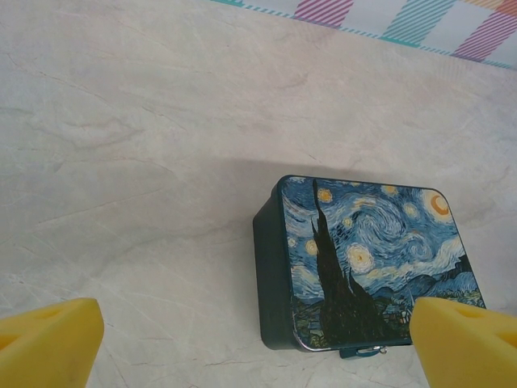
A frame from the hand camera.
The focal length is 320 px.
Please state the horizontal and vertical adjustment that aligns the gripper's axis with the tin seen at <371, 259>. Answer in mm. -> right by 90 millimeters, down by 78 millimeters
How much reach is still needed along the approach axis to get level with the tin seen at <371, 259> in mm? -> about 128 millimeters
